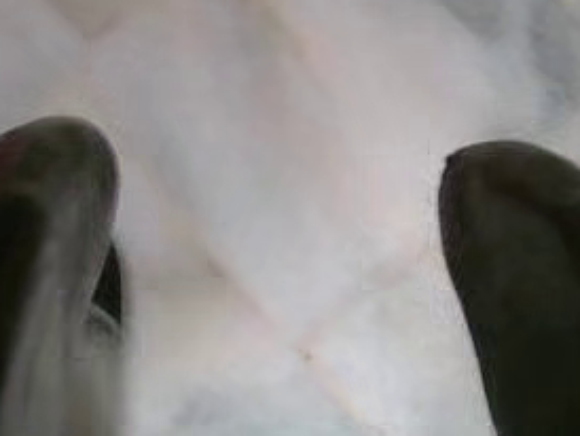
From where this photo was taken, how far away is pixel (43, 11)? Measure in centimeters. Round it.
62 centimeters
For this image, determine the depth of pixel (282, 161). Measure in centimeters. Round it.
64 centimeters
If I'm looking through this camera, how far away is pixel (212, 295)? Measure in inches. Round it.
25 inches
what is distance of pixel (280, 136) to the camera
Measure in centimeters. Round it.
64 centimeters
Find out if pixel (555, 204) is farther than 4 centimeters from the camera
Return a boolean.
true
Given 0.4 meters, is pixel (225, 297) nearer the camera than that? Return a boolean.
false
